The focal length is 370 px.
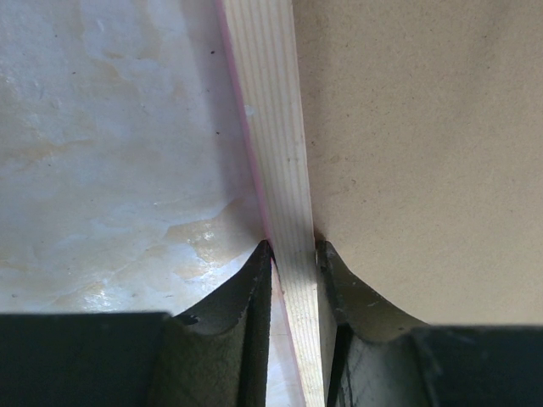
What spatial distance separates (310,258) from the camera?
0.15 m

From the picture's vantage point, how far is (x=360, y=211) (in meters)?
0.15

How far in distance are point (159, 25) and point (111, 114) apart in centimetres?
2.8

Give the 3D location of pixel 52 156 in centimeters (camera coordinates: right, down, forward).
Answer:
(-6.3, -1.4, 10.9)

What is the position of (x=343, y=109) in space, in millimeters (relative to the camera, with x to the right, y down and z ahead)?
(24, -31, 122)

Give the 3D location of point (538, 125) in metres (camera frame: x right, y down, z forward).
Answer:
(0.114, -0.034, 0.148)

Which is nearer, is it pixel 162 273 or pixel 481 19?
pixel 481 19

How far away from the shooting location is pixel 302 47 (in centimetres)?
10.6

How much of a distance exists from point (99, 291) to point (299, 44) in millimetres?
116

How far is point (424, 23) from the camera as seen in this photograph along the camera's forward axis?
10.9 centimetres

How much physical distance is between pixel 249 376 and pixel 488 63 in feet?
0.42

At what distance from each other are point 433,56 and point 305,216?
70 millimetres

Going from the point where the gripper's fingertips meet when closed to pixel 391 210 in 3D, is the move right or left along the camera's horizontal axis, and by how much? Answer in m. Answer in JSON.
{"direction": "right", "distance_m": 0.042}

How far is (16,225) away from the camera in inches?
4.73

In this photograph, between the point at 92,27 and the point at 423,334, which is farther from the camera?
the point at 92,27

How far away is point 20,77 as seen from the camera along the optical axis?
95 millimetres

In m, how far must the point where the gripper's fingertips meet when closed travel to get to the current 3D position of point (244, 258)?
0.02

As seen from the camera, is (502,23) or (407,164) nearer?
(502,23)

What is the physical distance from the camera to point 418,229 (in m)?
0.17

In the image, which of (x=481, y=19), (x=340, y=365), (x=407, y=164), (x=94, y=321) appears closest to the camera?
(x=94, y=321)

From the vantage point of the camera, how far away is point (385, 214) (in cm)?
15.7

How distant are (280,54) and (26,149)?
0.248 feet

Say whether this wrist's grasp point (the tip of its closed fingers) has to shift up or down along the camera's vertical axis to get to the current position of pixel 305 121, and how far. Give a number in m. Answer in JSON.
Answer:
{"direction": "up", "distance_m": 0.046}

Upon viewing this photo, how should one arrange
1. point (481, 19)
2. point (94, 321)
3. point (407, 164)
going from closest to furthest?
point (94, 321) < point (481, 19) < point (407, 164)

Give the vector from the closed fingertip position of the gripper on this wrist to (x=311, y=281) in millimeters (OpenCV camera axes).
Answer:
(7, 14, 7)

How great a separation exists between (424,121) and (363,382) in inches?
4.08

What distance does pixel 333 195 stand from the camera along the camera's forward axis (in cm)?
14.3
